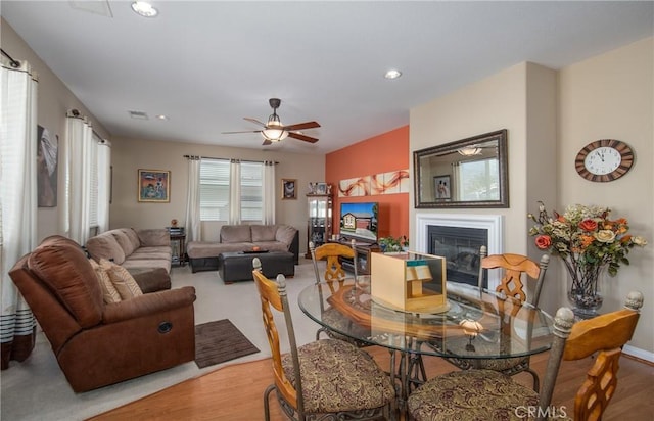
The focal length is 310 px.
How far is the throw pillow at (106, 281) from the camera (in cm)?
218.9
